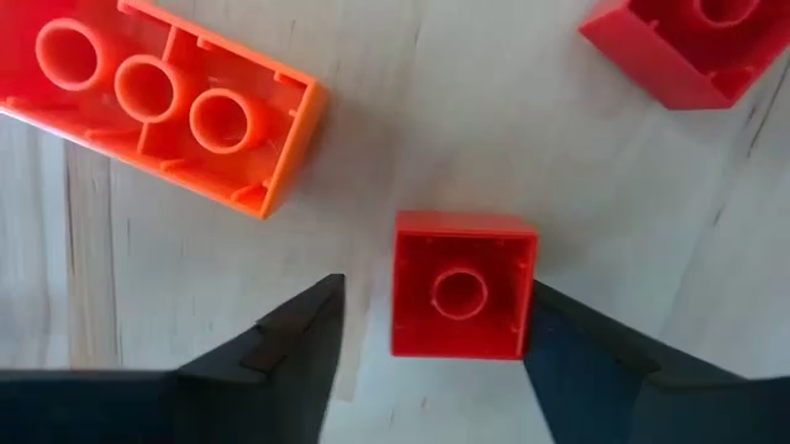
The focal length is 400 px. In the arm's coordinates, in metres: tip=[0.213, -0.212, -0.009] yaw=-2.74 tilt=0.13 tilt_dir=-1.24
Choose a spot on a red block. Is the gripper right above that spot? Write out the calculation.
Red block: at (464, 253)
Going straight down, the gripper lands at: (434, 295)
Gap right in the image ≈ 0.006 m
Gap up in the image ≈ 0.014 m
Image right, in the arm's axes = (cos(yaw), sin(yaw)) = (cos(-2.74), sin(-2.74)) = (-0.920, -0.391)
Image up, in the arm's axes = (-sin(yaw), cos(yaw)) = (0.391, -0.920)
Move = gap right × image right + gap up × image up = 0.006 × (-0.920, -0.391) + 0.014 × (0.391, -0.920) = (0.000, -0.015) m
Goal = tip + move = (0.213, -0.212) + (0.000, -0.015) = (0.213, -0.227) m
Distance to move = √(0.000² + (-0.015)²) = 0.015 m
Lined up (within 0.02 m)? 0.015 < 0.02, so yes
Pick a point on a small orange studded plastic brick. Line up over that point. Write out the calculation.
Small orange studded plastic brick: at (121, 78)
Going straight down, the gripper lands at: (434, 295)
Gap right in the image ≈ -0.067 m
Gap up in the image ≈ 0.055 m
Image right, in the arm's axes = (cos(yaw), sin(yaw)) = (cos(-2.74), sin(-2.74)) = (-0.920, -0.391)
Image up, in the arm's axes = (-sin(yaw), cos(yaw)) = (0.391, -0.920)
Move = gap right × image right + gap up × image up = -0.067 × (-0.920, -0.391) + 0.055 × (0.391, -0.920) = (0.083, -0.024) m
Goal = tip + move = (0.213, -0.212) + (0.083, -0.024) = (0.296, -0.236) m
Distance to move = √(0.083² + (-0.024)²) = 0.086 m
Lined up to begin with (within 0.02 m)? 0.086 ≥ 0.02, so no
